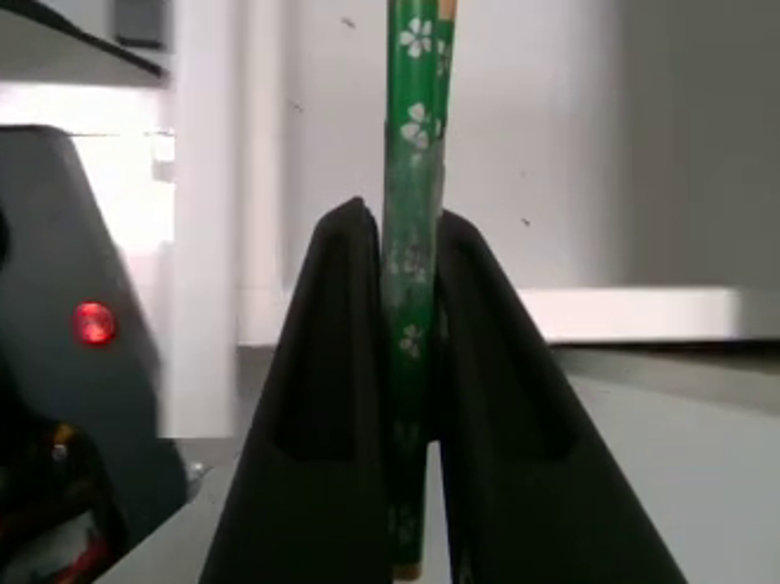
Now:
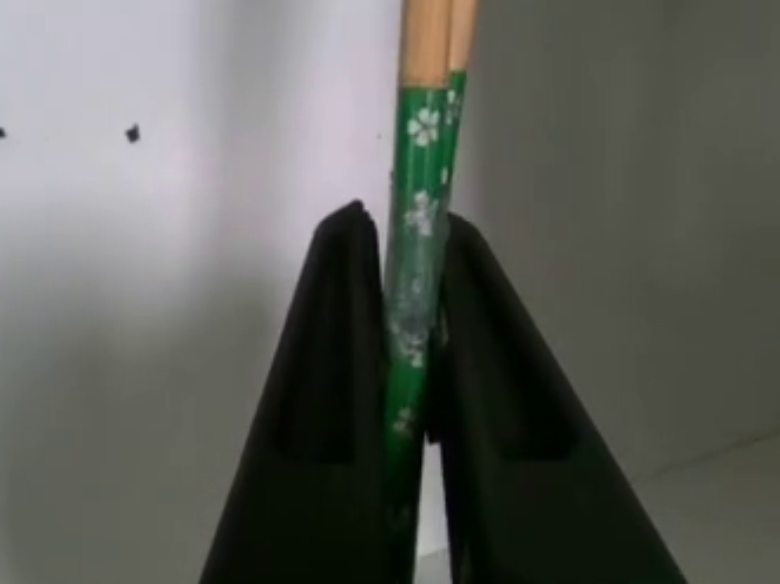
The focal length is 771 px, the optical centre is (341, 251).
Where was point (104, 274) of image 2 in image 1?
hidden
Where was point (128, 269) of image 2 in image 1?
hidden
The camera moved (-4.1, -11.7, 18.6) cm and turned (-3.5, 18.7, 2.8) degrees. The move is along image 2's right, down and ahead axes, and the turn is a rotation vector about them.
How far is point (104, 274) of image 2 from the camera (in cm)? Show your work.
Same point in image 1: hidden, so can't triangulate
Depth by eye ≈ 19.0 cm
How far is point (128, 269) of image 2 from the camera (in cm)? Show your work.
Same point in image 1: hidden, so can't triangulate
Depth by eye ≈ 19.3 cm
